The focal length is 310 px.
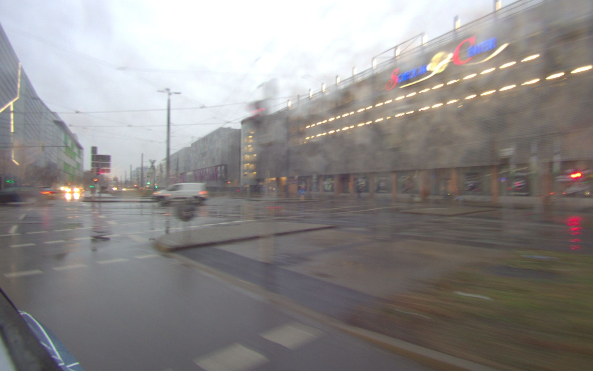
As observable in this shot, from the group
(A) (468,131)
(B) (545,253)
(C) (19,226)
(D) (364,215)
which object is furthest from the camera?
(A) (468,131)

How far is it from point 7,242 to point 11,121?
222 ft

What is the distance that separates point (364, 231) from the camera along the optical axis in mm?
9741

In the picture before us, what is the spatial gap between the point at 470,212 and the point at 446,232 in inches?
358

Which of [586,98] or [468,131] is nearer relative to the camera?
[586,98]

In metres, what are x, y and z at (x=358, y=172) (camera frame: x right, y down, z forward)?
(13.02, -2.18, 60.22)

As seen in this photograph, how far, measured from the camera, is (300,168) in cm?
7845

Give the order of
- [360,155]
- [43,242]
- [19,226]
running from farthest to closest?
[360,155] > [19,226] > [43,242]

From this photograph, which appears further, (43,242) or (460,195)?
(460,195)

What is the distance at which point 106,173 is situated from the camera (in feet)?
125

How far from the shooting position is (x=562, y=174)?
32.9 metres

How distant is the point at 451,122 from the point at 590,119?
582 inches

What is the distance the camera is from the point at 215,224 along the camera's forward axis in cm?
1201

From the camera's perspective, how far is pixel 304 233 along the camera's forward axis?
957cm

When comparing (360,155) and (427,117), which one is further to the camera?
(360,155)

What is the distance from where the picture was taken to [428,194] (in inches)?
1896

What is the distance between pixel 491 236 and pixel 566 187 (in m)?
32.6

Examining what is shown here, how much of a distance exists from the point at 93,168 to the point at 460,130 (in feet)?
147

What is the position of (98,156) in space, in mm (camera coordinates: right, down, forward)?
(-23541, -3281, 37619)

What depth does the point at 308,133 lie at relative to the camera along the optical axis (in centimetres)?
7558

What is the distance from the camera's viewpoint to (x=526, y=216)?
14666mm

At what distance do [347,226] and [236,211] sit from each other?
9.43 meters

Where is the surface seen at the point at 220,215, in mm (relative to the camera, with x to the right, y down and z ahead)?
(-3815, 1630, 16584)
